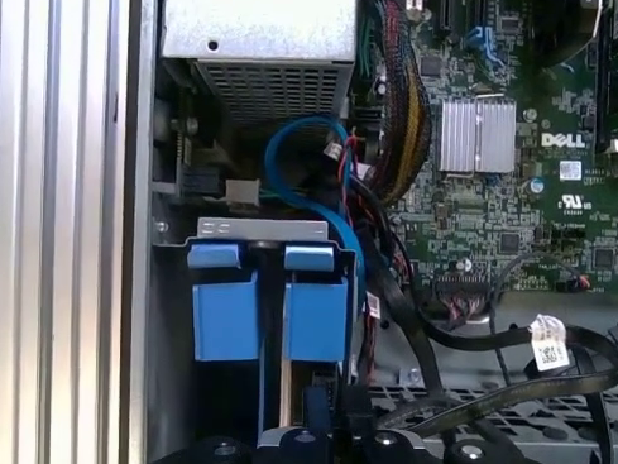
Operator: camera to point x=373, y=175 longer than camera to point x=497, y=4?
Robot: No
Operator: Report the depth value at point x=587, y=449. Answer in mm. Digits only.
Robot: 224
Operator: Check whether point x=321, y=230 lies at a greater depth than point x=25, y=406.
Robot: No
